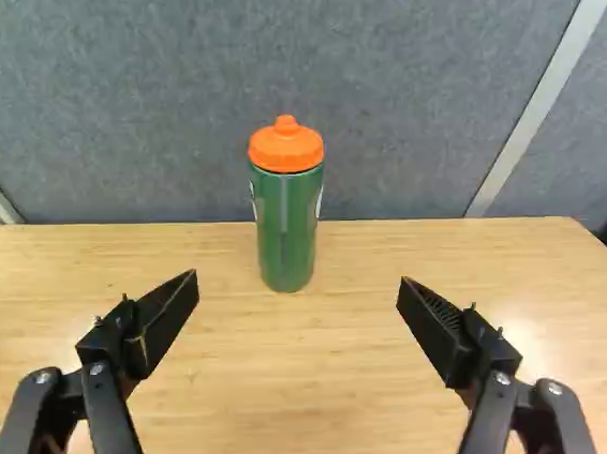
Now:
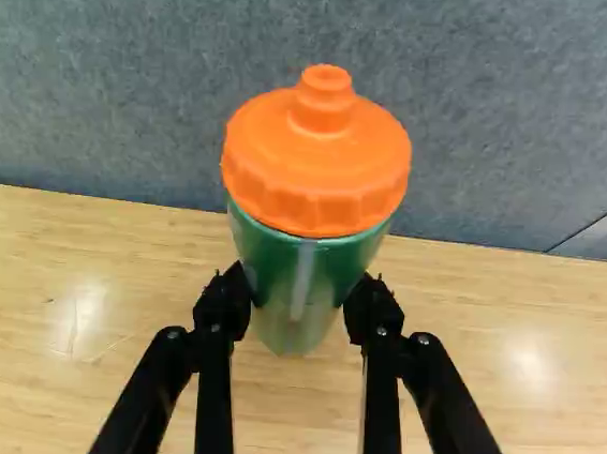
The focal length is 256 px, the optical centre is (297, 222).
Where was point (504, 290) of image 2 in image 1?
[426, 241]
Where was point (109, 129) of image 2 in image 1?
[146, 170]
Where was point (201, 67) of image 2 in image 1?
[209, 124]
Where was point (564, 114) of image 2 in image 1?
[417, 122]
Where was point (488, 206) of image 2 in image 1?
[403, 189]
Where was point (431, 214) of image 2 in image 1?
[370, 202]
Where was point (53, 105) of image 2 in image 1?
[110, 158]
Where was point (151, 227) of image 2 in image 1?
[175, 235]
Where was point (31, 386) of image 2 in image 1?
hidden
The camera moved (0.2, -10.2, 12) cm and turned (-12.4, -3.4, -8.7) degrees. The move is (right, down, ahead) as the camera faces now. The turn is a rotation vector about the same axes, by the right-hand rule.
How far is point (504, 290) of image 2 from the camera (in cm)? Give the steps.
Match in image 1: (426, 241)
Lens distortion: small
Corrected for the turn = (426, 241) rotated by (12.4, 3.4, 8.7) degrees = (445, 206)
Shift in y = 206 - 290 = -84 px
Pixels from centre = 206 - 222 = -16 px
Depth = (focal length * move down - pixels from centre * move ahead) / shift = (256 * (-10.2) - (-16) * 12) / (-84) = (-2611.2 - (-192)) / (-84) = -2419.2 / (-84) = 28.8 cm
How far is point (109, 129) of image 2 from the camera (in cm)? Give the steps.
Match in image 1: (146, 170)
Lens distortion: small
Corrected for the turn = (146, 170) rotated by (12.4, 3.4, 8.7) degrees = (169, 89)
Shift in x = 169 - 109 = 60 px
Pixels from centre = 169 - 297 = -128 px
Depth = (focal length * move right - pixels from centre * move ahead) / shift = (256 * 0.2 - (-128) * 12) / 60 = (51.2 - (-1536)) / 60 = 1587.2 / 60 = 26.5 cm
